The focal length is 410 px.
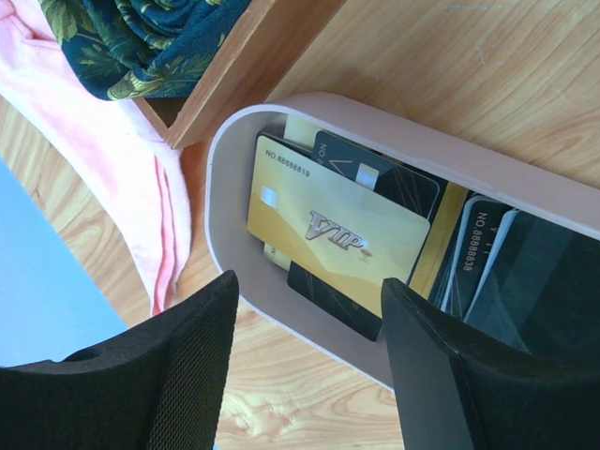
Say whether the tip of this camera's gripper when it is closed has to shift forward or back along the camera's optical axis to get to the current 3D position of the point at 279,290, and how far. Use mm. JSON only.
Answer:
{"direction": "forward", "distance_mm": 50}

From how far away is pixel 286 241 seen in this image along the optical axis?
0.19m

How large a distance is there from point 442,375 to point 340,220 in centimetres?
9.7

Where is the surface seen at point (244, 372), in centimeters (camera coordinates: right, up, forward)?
(-4.2, -11.2, 30.6)

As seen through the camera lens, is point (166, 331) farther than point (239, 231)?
No

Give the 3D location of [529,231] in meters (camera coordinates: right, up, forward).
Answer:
(0.075, -0.002, 0.130)

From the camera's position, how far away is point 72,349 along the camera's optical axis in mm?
384

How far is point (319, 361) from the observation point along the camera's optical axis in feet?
0.84

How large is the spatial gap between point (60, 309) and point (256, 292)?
290 mm

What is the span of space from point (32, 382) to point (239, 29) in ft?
0.39

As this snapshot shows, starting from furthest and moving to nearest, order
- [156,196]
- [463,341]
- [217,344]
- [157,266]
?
[157,266]
[156,196]
[217,344]
[463,341]

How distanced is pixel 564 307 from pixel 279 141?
12.3 centimetres

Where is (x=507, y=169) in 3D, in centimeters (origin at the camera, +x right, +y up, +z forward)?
(6.8, 1.8, 13.0)

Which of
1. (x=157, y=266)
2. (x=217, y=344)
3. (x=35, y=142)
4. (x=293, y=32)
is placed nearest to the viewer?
(x=217, y=344)

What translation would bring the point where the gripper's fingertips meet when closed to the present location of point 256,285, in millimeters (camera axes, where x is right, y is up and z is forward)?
(-25, -9, 46)

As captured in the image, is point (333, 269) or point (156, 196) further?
point (156, 196)

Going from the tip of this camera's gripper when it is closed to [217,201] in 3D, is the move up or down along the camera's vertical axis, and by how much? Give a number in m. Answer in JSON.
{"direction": "up", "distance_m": 0.030}

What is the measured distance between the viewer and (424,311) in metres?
0.10

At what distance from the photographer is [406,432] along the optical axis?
109 mm

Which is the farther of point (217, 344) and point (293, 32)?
point (293, 32)

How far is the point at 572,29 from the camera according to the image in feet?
0.41

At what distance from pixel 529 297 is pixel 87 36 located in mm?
193

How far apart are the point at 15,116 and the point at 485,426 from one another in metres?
0.39

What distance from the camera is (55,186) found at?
1.118 feet

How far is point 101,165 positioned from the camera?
10.54 inches

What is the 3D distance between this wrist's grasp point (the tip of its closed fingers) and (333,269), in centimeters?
3.5

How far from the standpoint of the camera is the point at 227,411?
1.132 ft
